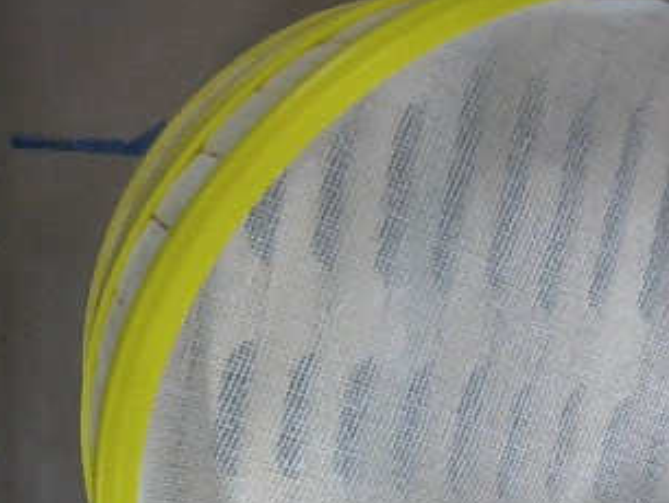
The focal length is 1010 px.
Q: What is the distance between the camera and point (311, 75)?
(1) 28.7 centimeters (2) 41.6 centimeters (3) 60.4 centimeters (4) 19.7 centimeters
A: 4
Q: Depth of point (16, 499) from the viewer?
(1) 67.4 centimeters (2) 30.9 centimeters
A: 2
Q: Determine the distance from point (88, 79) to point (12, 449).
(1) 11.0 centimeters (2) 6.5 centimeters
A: 1
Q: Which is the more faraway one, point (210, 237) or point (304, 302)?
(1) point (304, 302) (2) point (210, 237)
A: 1
